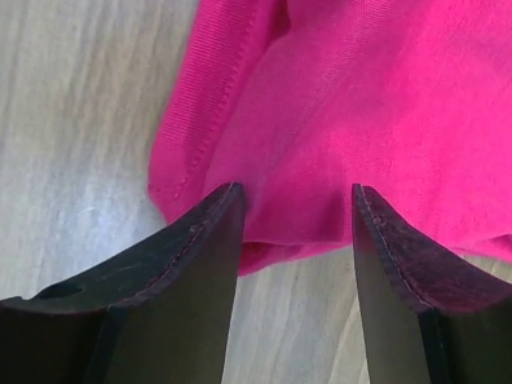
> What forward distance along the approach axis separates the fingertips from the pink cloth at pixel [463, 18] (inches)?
2 inches along the approach axis.
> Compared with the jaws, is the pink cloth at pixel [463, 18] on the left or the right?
Confirmed: right.
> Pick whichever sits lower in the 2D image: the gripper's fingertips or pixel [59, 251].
Pixel [59, 251] is lower in the 2D image.
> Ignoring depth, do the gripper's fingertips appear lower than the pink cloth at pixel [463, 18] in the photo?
Yes.
